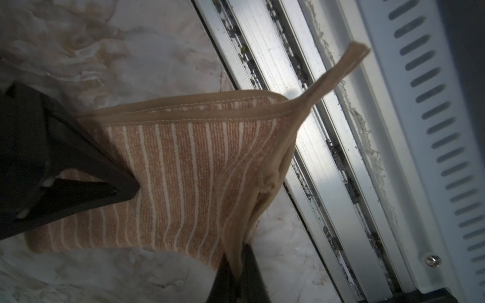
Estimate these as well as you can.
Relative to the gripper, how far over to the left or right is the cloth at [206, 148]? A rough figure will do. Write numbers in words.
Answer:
Twenty-six millimetres left.
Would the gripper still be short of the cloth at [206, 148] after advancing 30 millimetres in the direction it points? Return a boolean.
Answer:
True
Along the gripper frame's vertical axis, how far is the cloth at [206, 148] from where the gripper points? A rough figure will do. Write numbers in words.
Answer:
Thirty-three millimetres up.
